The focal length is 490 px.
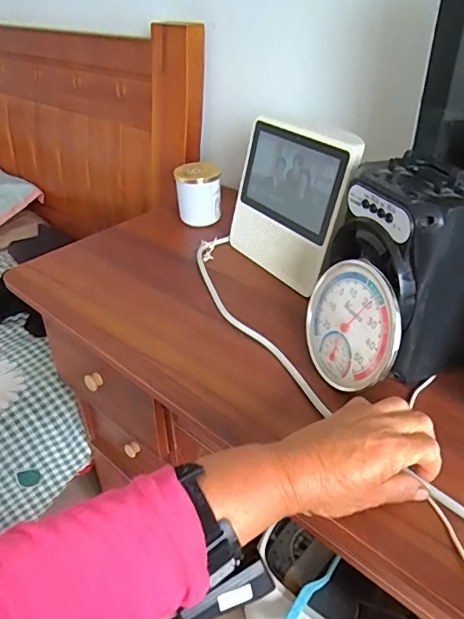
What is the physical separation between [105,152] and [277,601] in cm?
93.8

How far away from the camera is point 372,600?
0.844 metres

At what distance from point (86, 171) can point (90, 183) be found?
0.135ft

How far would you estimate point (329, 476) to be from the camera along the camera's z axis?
1.151ft

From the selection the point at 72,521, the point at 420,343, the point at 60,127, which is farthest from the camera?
the point at 60,127

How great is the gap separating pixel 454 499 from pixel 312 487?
0.125 metres

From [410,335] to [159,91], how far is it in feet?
2.145

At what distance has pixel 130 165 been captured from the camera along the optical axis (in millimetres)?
1011

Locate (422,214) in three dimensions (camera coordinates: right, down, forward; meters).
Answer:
(0.153, -0.076, 0.392)

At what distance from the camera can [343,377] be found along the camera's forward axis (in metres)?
0.472

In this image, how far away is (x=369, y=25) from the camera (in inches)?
39.45

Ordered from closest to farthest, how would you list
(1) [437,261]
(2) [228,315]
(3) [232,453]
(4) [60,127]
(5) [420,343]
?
(3) [232,453]
(1) [437,261]
(5) [420,343]
(2) [228,315]
(4) [60,127]

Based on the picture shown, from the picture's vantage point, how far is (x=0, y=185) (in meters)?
1.256

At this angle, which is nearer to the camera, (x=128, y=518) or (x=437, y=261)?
(x=128, y=518)

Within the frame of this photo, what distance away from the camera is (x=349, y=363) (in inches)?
18.34

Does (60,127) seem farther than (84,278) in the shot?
Yes

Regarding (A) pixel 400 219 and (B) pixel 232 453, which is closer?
(B) pixel 232 453

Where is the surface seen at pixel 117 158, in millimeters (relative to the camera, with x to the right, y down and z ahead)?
(-246, -324, 1047)

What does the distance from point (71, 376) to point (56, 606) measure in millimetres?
449

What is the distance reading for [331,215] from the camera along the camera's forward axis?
1.844 ft

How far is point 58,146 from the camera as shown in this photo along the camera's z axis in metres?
1.242

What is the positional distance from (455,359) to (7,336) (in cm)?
80.9

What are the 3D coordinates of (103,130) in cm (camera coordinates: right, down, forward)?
(-27.5, -38.2, 104.1)
